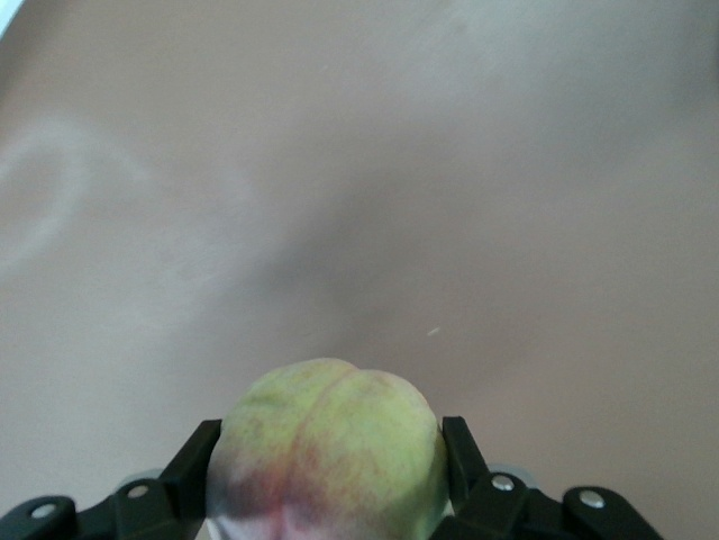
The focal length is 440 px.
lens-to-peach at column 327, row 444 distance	12 cm
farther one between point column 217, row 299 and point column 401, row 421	point column 217, row 299
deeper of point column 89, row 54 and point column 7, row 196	point column 7, row 196
